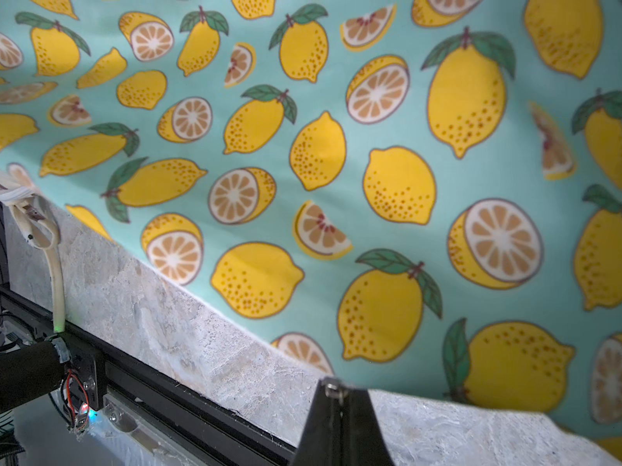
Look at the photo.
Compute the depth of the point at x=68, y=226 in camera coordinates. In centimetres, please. Looks like 37.4 centimetres.
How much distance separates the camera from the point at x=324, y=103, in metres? 0.133 metres or so.
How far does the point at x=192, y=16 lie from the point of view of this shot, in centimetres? Maybe 16.8 centimetres.
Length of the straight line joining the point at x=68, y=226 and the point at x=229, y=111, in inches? Close to 14.1 inches.
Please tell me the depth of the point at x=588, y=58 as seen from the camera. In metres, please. Approximately 0.091 metres.
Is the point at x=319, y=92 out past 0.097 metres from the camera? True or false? True.
